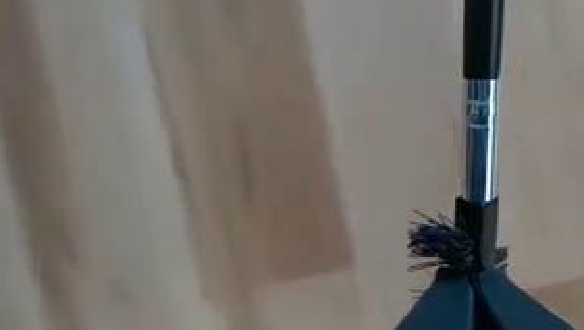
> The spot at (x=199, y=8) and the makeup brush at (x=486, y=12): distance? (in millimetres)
107 mm
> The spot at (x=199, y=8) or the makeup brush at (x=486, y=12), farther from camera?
The spot at (x=199, y=8)
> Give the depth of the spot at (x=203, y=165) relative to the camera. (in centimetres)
18.5 cm
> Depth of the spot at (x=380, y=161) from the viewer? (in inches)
7.1 in
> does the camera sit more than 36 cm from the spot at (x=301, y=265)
No
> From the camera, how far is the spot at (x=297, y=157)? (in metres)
0.183 m
